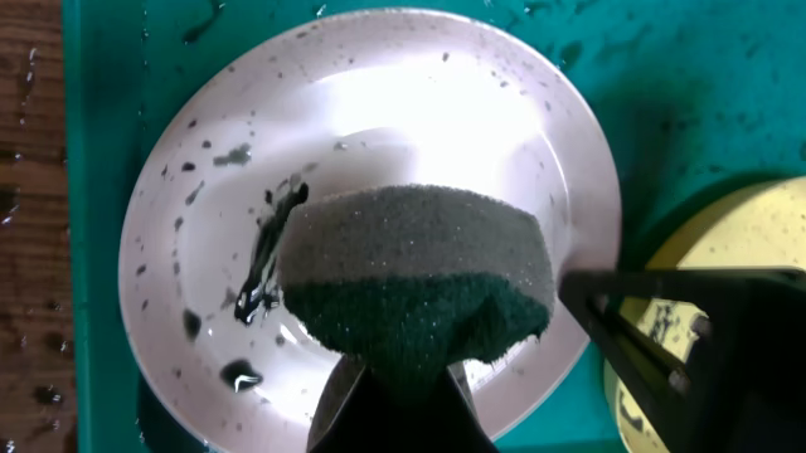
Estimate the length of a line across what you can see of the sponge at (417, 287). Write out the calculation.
Real size ≈ 3.5 cm
Opposite edges: (393, 186), (438, 373)
Size in the image = √((438 − 393)² + (373 − 186)²) = 192 px
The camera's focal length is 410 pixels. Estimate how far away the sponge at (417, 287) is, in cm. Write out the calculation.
Distance = focal length × real size / size in the image = 410 × 3.5 / 192 = 7.5 cm
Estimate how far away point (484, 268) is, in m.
0.075
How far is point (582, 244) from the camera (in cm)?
18.0
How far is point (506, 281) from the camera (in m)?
0.077
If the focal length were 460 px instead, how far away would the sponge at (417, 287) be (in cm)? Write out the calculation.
Distance = focal length × real size / size in the image = 460 × 3.5 / 192 = 8.4 cm
